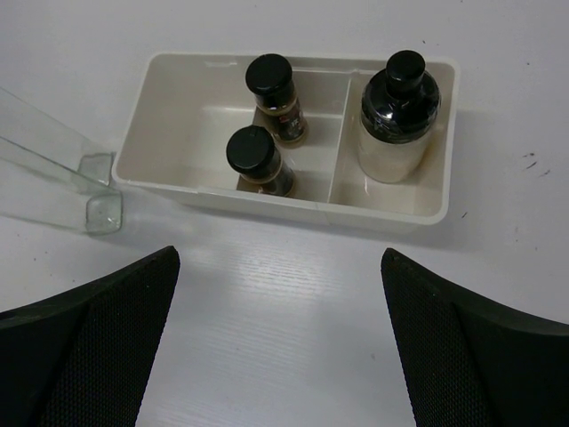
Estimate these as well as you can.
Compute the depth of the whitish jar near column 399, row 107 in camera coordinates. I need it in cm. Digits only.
25.0

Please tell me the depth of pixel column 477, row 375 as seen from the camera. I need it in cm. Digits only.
7.2

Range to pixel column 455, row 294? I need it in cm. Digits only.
9.3

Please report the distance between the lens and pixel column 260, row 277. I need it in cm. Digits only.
36.4

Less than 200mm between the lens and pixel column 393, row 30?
No

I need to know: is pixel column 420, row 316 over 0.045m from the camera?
Yes

